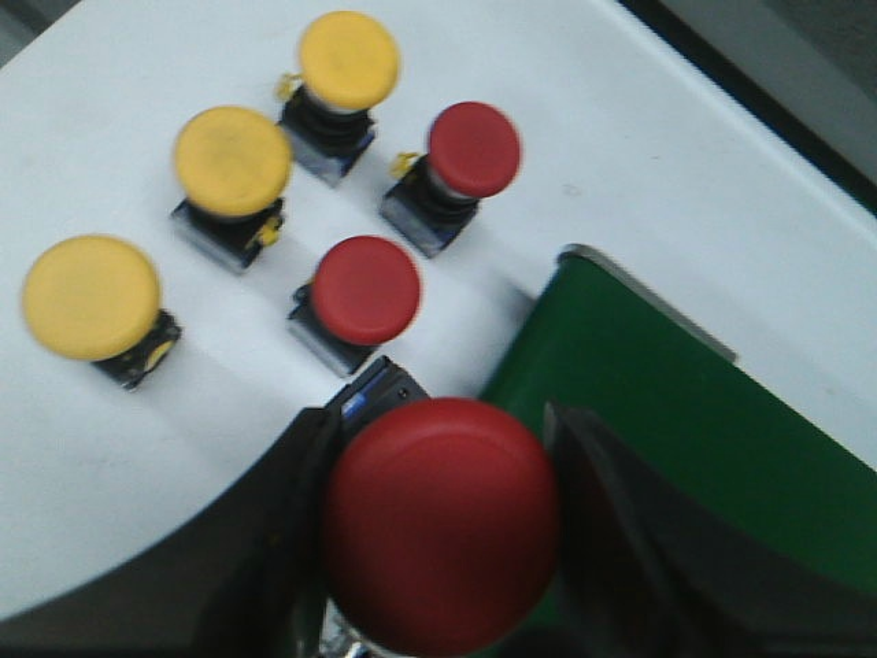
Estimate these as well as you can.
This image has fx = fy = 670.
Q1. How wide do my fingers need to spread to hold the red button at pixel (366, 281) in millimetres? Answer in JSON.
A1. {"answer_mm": 36}

